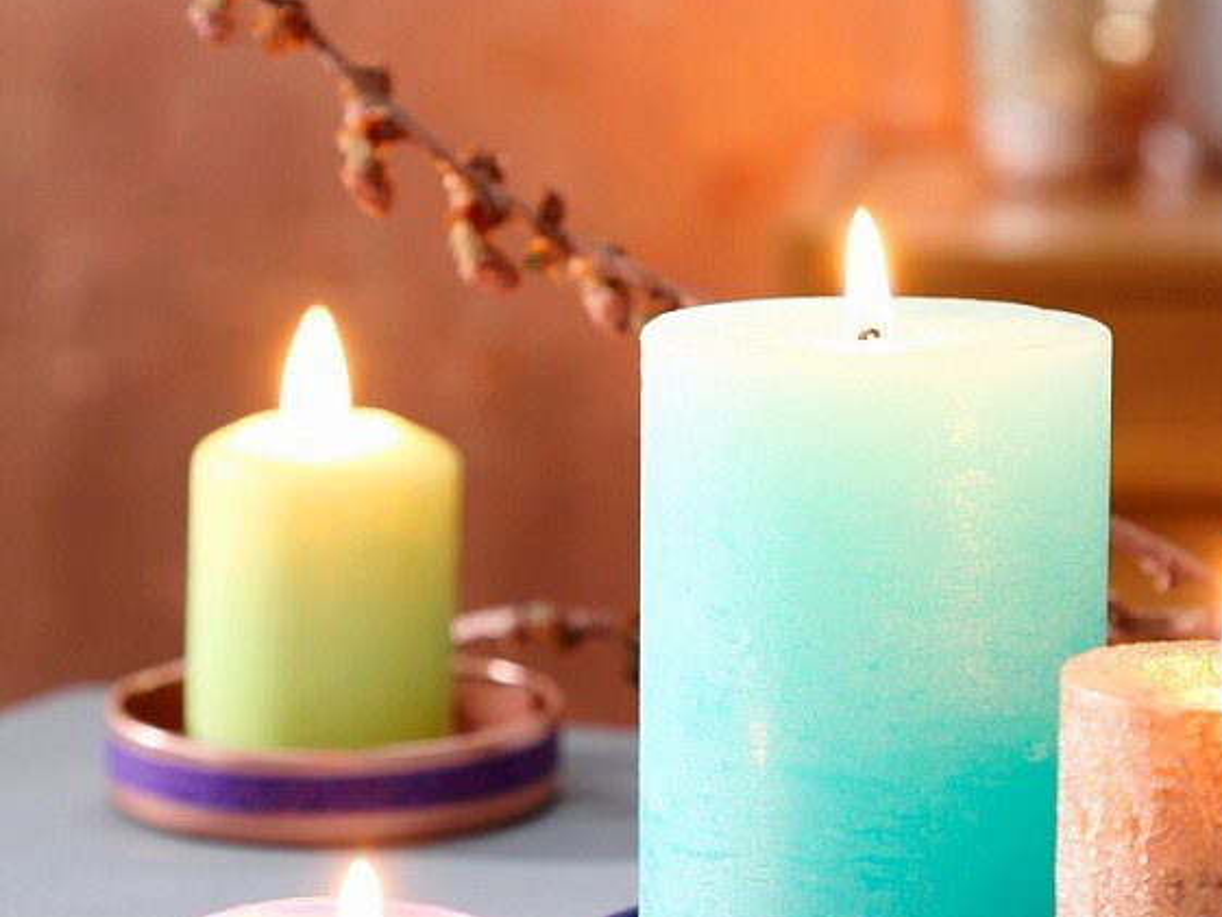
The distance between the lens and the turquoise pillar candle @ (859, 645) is 68.7 centimeters.
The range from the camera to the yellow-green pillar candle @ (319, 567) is 88.8 centimeters.
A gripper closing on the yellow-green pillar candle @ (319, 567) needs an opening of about 5.1 centimeters.
